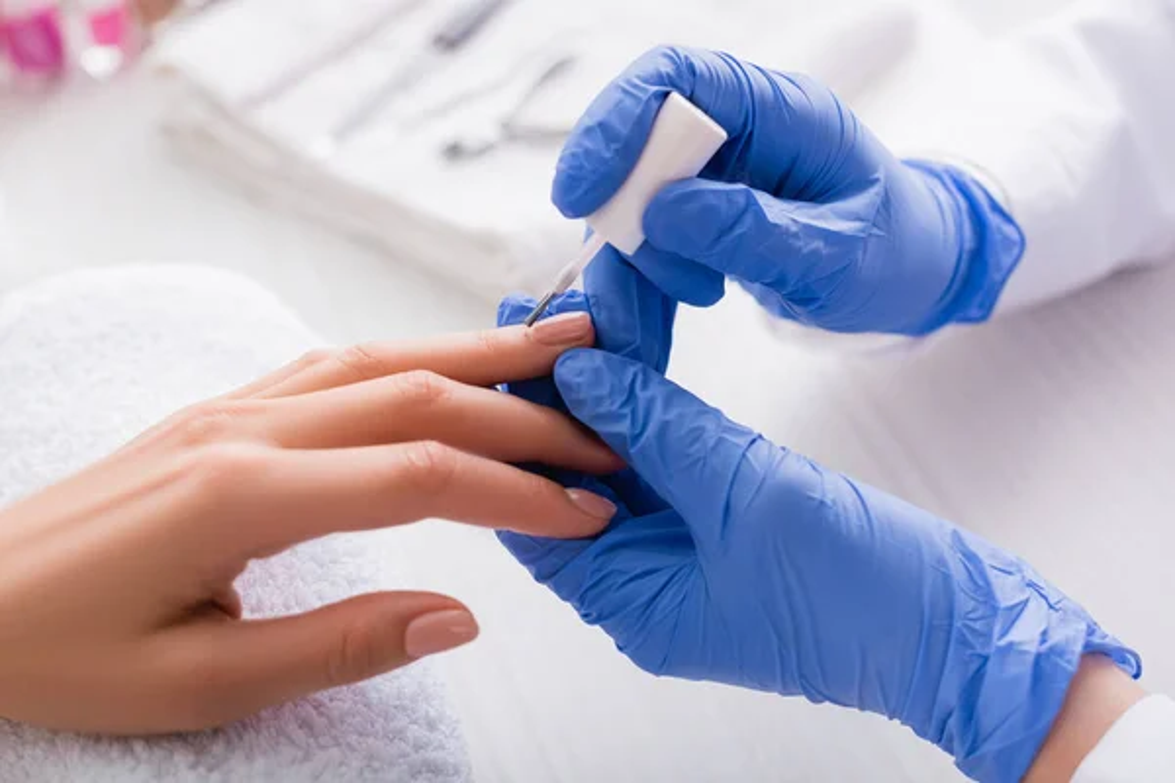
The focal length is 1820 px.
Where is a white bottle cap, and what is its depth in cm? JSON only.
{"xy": [658, 169], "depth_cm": 51.1}
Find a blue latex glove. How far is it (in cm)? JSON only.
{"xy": [796, 202], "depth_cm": 56.4}
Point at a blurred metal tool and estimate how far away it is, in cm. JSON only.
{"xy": [512, 116], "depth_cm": 73.4}
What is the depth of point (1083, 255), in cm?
65.4
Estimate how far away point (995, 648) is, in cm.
52.1
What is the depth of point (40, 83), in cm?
82.6
